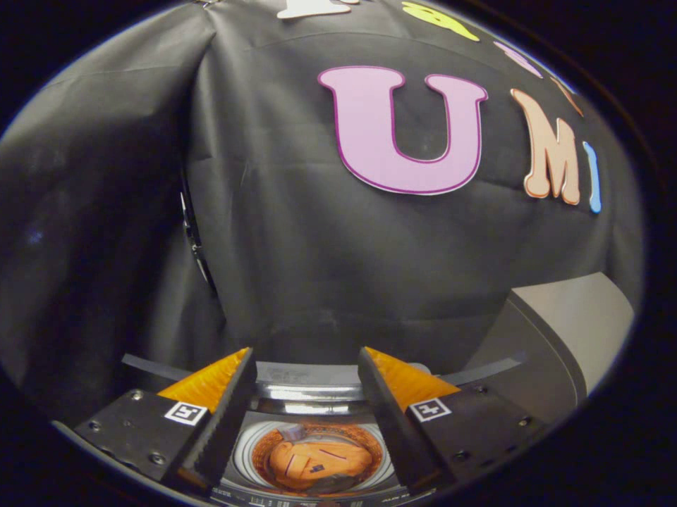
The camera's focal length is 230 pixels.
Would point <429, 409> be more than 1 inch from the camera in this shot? Yep.
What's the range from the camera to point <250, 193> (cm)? Around 28.9 centimetres.
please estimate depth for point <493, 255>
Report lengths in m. Around 0.324 metres.
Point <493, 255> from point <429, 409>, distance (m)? Around 0.347 metres.
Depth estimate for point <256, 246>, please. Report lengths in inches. Around 12.4 inches.
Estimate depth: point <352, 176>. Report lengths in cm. Around 29.1 centimetres.
